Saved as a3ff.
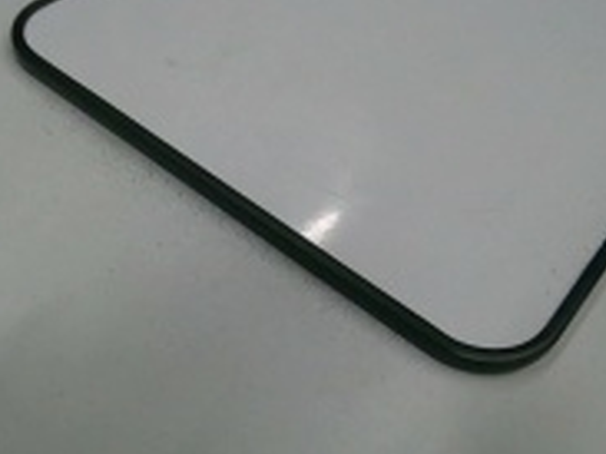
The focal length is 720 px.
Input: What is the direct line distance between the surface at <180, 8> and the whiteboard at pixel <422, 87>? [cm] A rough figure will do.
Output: I get 7 cm.
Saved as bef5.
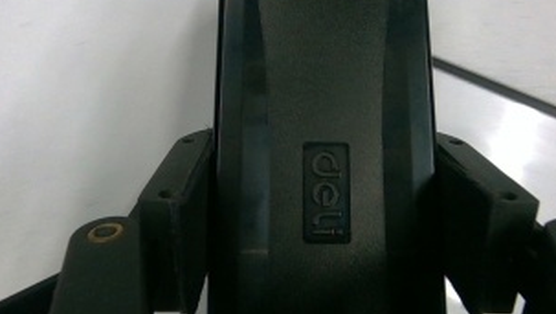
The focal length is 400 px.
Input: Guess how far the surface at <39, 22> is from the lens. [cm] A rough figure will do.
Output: About 14 cm from the camera.
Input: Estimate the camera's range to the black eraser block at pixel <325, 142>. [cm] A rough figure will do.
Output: Looks like 8 cm.
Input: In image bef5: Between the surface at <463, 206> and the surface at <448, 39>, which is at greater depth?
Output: Farther: the surface at <448, 39>
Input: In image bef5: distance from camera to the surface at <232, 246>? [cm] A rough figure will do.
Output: I'd estimate 8 cm.
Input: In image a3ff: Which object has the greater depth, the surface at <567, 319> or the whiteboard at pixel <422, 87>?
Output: I'd go with the whiteboard at pixel <422, 87>.
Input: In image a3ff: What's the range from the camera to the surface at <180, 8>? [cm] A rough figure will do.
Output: It's about 21 cm away.
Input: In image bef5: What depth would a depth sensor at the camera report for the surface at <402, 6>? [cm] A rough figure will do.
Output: It's about 8 cm away.
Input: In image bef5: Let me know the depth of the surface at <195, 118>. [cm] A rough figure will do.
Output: About 13 cm.
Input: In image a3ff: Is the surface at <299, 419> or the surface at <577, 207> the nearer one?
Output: The surface at <299, 419> sits closer.
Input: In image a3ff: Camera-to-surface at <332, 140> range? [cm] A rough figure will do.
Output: Somewhere near 18 cm.
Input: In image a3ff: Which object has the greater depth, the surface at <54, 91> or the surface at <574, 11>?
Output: I'd go with the surface at <574, 11>.
